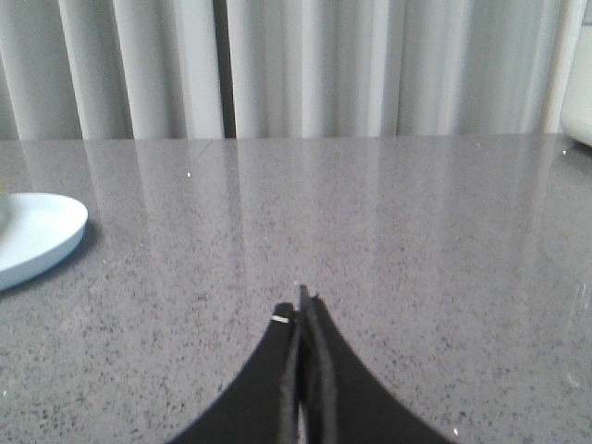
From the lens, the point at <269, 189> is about 52.9 cm away.
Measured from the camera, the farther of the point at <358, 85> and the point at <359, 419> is the point at <358, 85>.
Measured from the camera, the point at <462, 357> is 25.4 cm away.
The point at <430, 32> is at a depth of 71.0 cm.
